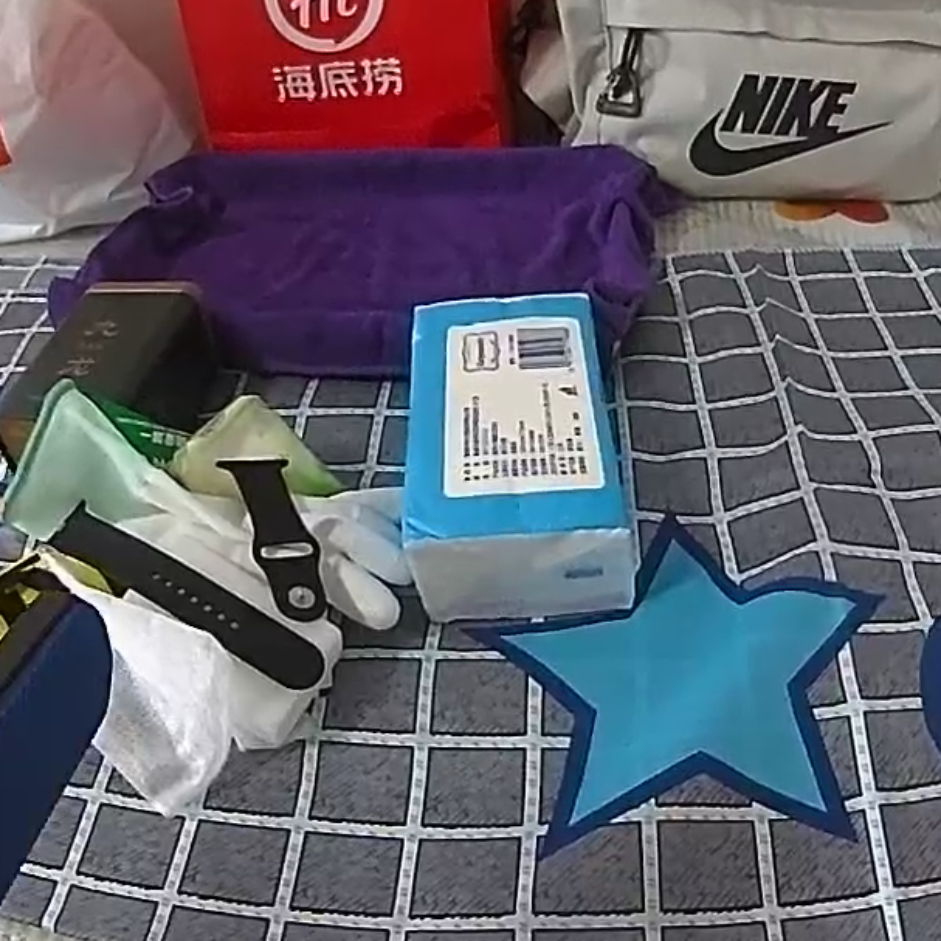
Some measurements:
(1) In a photo editor, should I drag the tissue pack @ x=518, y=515 left or right to bring it horizontally closer to the blue star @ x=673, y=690?
Solution: right
(2) A person faces the camera. To push the tissue pack toward the blue star, which way should they slide it, their left or right?
Solution: left
(3) If pixel rows were numbered from the bottom of the photo upward, which of the tissue pack or the blue star would sit on a higher-numbered row?
Solution: the tissue pack
